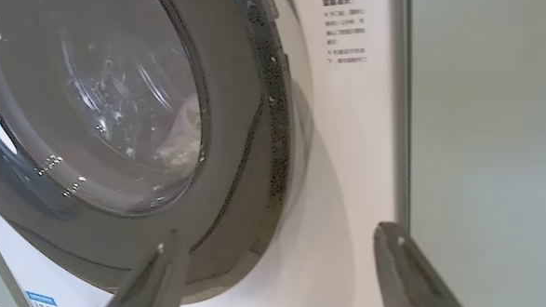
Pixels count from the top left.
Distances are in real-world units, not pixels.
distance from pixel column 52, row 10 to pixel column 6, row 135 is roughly 17.3 cm
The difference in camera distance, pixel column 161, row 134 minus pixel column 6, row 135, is -7.5 cm.
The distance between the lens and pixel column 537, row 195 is 33.4 cm.
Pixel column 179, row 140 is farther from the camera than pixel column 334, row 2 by 12.8 cm.
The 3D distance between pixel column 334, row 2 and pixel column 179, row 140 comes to 20.7 cm.
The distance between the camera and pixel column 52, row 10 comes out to 45.7 cm.
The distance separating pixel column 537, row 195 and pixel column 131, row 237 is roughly 39.8 cm.
